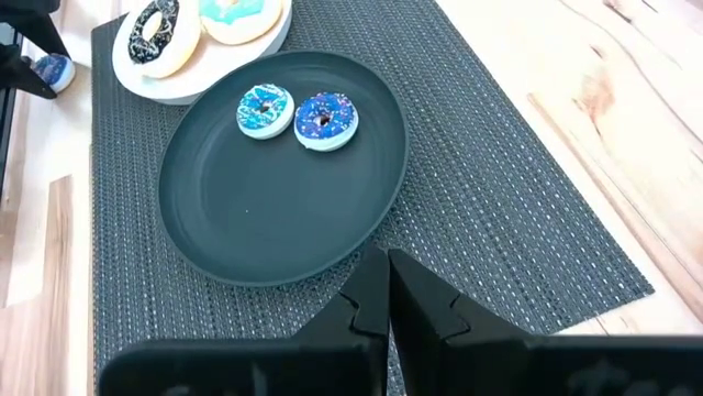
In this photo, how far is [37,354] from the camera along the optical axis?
0.888ft

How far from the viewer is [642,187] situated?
22.5 cm

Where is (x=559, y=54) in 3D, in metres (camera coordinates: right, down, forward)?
(0.161, -0.114, 0.277)

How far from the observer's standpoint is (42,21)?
375 mm

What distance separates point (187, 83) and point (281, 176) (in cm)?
15.3

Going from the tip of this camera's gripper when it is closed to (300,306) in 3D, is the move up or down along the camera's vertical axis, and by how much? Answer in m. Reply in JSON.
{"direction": "down", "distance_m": 0.053}

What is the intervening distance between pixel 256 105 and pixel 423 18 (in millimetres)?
170

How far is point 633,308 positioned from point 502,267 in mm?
71

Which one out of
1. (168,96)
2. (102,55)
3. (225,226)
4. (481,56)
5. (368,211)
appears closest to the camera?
(368,211)

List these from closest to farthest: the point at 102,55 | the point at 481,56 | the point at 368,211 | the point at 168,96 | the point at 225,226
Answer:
1. the point at 368,211
2. the point at 225,226
3. the point at 481,56
4. the point at 168,96
5. the point at 102,55

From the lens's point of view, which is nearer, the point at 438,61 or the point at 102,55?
the point at 438,61

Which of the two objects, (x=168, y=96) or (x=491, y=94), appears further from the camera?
(x=168, y=96)

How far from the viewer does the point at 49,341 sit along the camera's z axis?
0.895ft

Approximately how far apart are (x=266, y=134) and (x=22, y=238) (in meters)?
0.250

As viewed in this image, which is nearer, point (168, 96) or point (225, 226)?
point (225, 226)

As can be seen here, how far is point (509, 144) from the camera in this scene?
25.6 centimetres

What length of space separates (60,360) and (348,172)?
0.841 ft

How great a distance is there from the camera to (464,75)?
0.944 feet

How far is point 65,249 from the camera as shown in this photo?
1.003 feet

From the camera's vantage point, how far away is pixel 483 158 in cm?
25.6

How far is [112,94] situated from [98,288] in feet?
0.692

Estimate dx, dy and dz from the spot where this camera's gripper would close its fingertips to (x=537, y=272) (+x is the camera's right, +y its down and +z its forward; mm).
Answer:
(103, 25, 109)

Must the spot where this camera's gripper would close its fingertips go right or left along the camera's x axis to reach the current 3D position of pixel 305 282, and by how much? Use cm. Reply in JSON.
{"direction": "left", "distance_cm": 4.3}

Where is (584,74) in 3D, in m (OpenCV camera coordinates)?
(0.174, -0.095, 0.266)

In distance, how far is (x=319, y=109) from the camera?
0.277 m

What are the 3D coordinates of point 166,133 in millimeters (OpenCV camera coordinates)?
(-175, -63, 333)

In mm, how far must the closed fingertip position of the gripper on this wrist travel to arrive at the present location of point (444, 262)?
134
